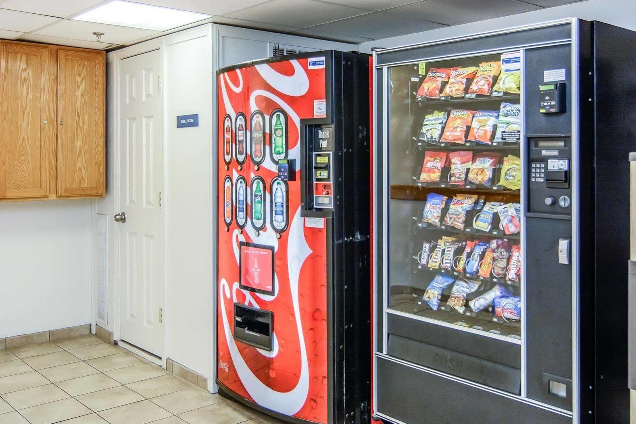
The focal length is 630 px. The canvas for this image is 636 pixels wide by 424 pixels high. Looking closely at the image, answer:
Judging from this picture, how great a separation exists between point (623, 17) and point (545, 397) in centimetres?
197

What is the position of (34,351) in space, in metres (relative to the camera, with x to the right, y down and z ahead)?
(-2.15, 1.06, 4.86)

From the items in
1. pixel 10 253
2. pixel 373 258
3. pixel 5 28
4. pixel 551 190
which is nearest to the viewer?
pixel 551 190

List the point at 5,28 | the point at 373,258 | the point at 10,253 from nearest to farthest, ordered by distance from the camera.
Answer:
1. the point at 373,258
2. the point at 5,28
3. the point at 10,253

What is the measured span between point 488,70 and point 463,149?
0.40m

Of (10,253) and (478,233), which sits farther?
(10,253)

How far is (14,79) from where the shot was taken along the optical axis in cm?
454

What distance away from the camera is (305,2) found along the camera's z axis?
338 centimetres

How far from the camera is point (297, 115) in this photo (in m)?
3.22

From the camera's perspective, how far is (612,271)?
247cm

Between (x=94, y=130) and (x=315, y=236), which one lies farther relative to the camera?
(x=94, y=130)

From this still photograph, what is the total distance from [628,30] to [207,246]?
262 centimetres

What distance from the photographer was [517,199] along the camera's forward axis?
2.69 metres

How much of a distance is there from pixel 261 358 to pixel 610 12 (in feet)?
8.56

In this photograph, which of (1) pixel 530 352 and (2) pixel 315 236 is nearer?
(1) pixel 530 352

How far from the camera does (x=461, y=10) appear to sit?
3.58 metres

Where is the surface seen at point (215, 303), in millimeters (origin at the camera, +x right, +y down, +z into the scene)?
(-630, 563, 3927)

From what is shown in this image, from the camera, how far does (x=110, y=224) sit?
505 cm

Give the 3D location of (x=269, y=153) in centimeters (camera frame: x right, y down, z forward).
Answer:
(-26, -31, 337)

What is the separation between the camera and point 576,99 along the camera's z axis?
2.31m

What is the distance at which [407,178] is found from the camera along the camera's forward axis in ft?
10.0

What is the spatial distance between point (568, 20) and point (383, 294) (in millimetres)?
1494

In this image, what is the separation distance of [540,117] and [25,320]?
14.0 feet
